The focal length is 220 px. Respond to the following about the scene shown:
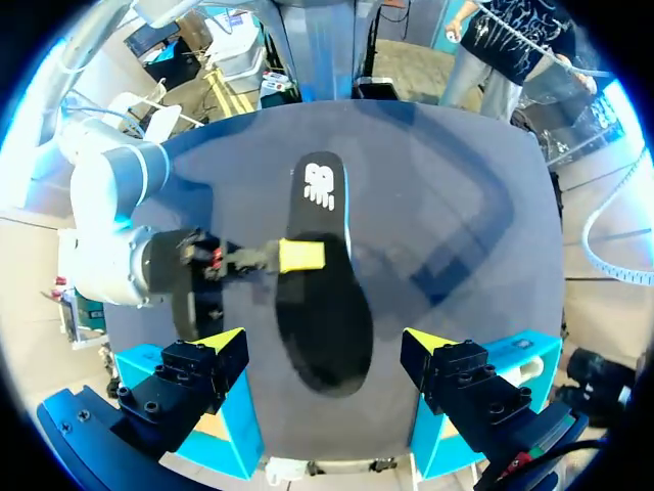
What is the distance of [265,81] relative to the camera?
92.3cm

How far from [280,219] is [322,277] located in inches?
11.14

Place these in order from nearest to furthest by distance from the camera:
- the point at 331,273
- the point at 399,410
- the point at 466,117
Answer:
the point at 331,273
the point at 399,410
the point at 466,117

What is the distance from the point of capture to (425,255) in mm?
422

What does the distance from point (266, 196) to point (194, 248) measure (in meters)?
0.317

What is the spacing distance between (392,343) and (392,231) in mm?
234

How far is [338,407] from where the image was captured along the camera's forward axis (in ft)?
1.319

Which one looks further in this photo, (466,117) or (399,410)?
(466,117)

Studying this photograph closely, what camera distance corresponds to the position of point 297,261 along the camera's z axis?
182mm

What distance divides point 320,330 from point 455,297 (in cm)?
36.8

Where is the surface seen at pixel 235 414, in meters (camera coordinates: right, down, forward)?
(-0.187, 0.341, 0.324)

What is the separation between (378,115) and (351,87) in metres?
0.472

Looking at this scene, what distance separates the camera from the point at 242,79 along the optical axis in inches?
46.27

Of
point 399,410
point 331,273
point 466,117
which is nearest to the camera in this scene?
point 331,273

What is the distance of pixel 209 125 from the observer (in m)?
0.485

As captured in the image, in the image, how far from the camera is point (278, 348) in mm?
424

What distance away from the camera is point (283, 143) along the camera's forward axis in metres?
0.463

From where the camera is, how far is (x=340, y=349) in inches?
7.12

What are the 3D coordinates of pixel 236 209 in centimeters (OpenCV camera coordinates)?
(-20.1, -9.3, 45.6)

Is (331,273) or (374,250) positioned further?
(374,250)

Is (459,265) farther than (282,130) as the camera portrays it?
No

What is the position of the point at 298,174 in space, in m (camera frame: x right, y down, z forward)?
(-0.029, -0.083, 0.226)

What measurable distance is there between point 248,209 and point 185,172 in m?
0.249
